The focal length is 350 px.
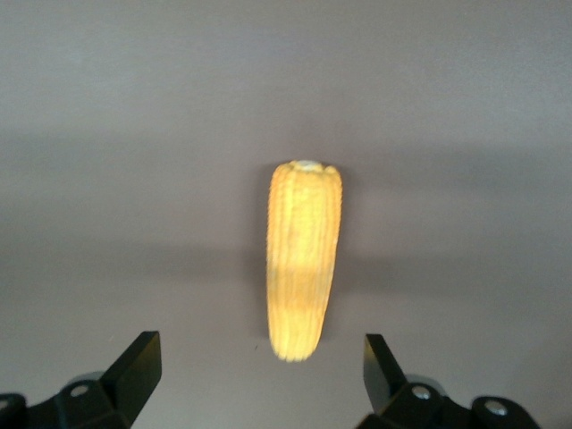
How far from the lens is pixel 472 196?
0.859 ft

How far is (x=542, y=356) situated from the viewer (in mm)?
300

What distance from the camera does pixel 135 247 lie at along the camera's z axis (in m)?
0.29

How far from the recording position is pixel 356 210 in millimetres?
269

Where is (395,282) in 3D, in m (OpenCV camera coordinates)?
(0.089, 0.055, 0.286)

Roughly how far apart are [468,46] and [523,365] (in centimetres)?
27.2

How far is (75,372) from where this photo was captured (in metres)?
0.33

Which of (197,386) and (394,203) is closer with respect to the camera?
(394,203)

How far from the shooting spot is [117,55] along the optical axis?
24.4 centimetres

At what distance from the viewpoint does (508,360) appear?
0.30 meters

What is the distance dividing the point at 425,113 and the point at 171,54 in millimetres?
186

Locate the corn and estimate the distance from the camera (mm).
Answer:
(303, 259), 234 mm

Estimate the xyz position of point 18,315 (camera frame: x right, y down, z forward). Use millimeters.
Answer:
(-246, 91, 313)

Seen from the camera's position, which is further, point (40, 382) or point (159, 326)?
point (40, 382)

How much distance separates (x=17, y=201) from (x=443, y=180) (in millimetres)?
340

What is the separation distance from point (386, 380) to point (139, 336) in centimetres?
9.7

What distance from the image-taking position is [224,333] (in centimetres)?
30.8

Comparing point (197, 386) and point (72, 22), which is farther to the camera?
point (197, 386)
